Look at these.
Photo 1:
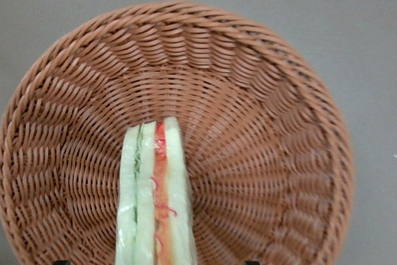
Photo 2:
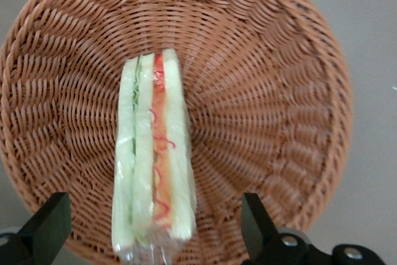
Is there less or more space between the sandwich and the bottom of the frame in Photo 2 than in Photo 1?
More.
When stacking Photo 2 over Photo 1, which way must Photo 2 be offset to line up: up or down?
Down.
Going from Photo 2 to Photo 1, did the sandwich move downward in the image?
Yes.
